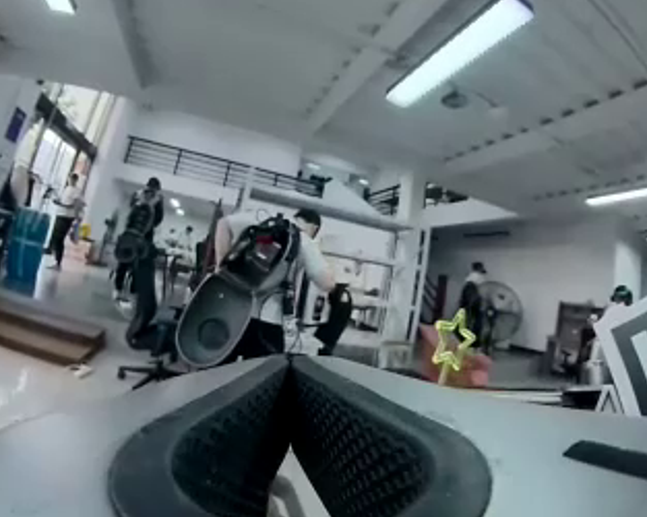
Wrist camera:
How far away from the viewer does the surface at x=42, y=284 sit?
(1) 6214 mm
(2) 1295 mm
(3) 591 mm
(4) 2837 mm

4

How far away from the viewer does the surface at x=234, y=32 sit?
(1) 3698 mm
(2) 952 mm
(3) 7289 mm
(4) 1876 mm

4

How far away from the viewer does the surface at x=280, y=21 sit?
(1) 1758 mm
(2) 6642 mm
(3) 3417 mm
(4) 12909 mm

1

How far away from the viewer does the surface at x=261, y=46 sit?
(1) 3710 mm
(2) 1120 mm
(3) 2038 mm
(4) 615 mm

3

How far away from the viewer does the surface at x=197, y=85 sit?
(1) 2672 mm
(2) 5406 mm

1

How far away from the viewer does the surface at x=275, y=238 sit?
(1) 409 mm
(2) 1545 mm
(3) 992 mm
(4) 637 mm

2

